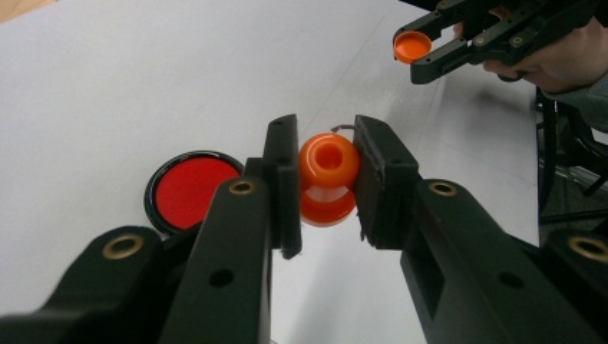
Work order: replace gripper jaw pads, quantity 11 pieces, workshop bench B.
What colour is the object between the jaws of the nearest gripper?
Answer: Orange
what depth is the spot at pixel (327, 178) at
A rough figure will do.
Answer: 97 millimetres.
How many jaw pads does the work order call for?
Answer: The work order calls for 11 pieces.
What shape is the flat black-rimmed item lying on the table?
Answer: Round
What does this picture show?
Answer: A black gripper holds a small orange object above a white surface beside a red disc with a black rim, while a hand at the upper right works another black gripper holding an orange piece.
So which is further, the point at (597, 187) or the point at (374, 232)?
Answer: The point at (597, 187).
